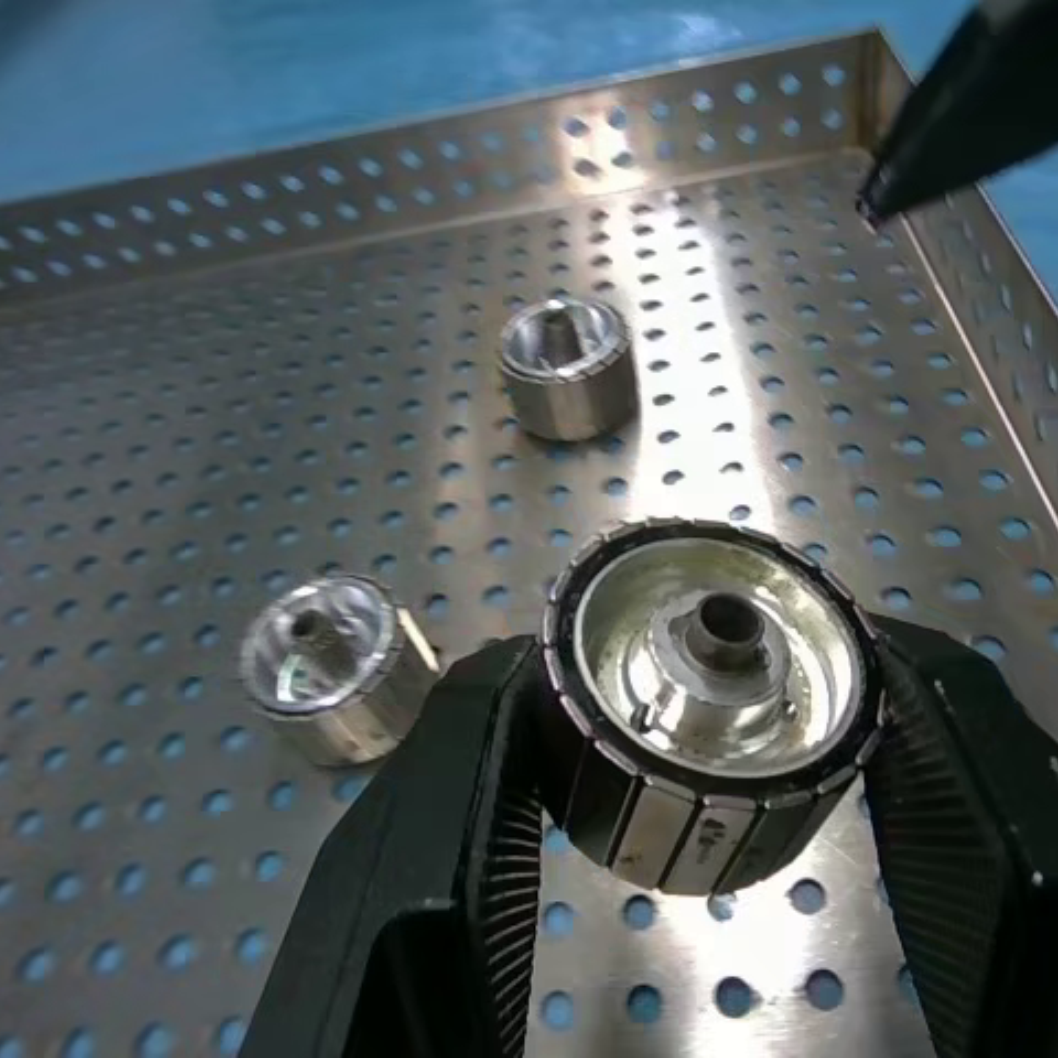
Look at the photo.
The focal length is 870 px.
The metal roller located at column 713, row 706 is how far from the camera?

83 millimeters

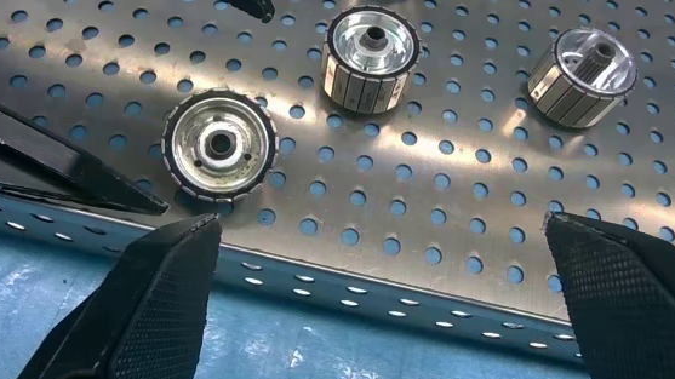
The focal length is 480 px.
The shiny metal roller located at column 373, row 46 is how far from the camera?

188 millimeters

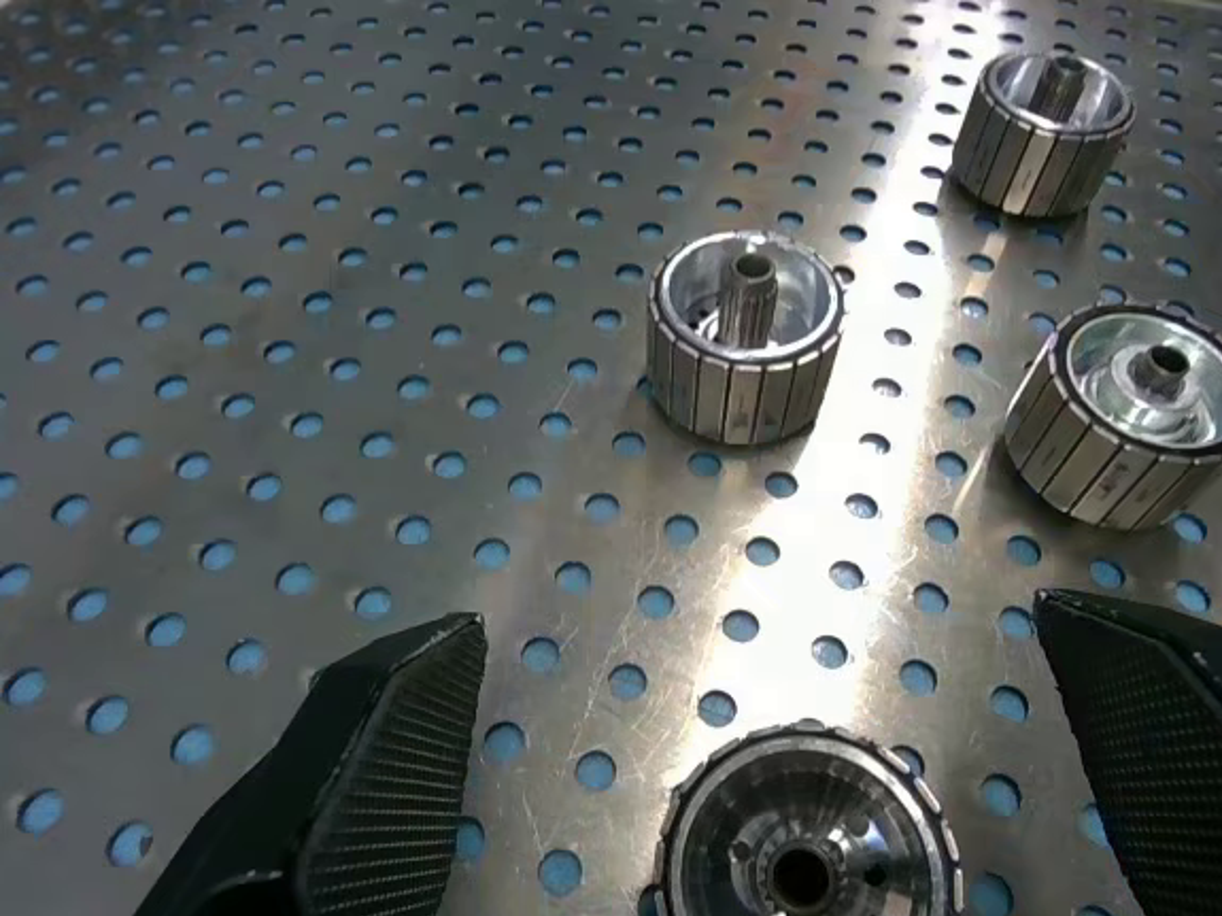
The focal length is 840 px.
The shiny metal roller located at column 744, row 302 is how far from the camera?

153 millimeters

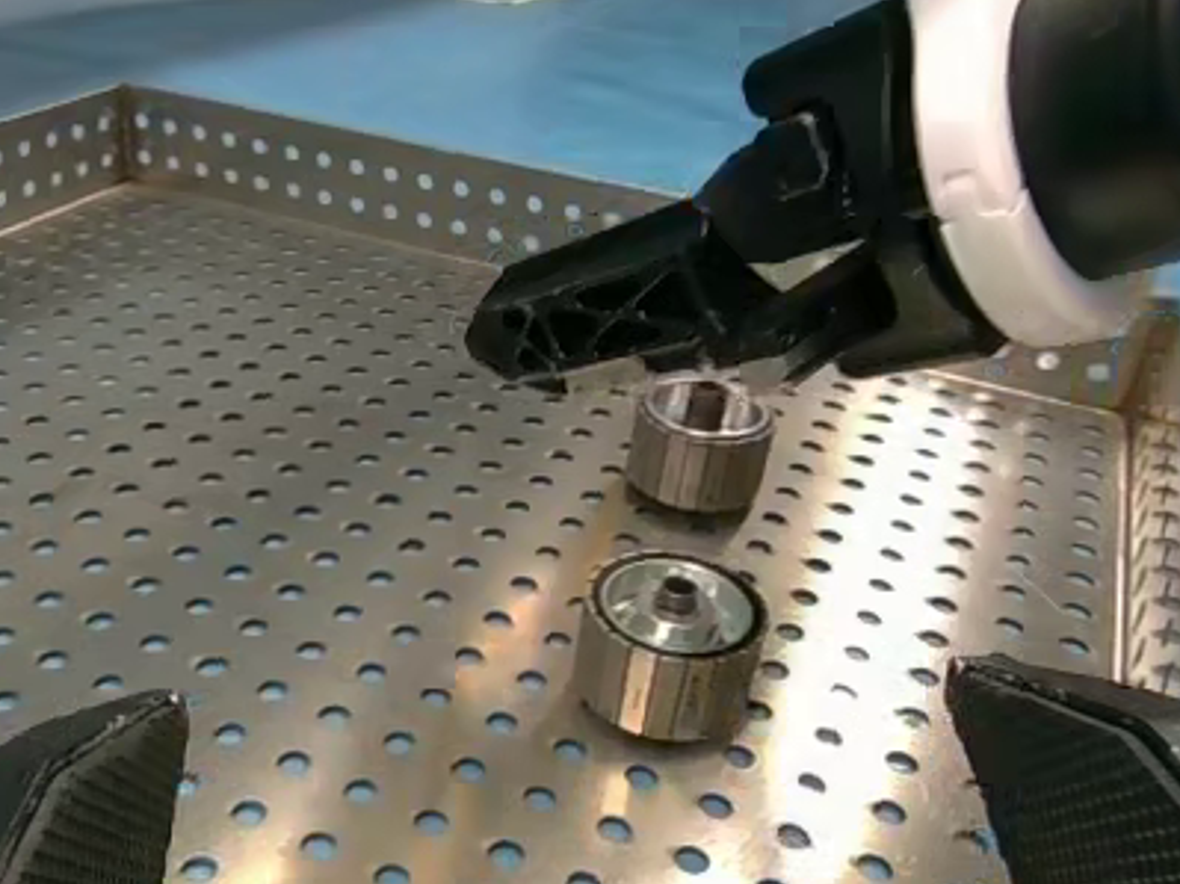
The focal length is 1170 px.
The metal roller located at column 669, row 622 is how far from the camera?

257 millimeters

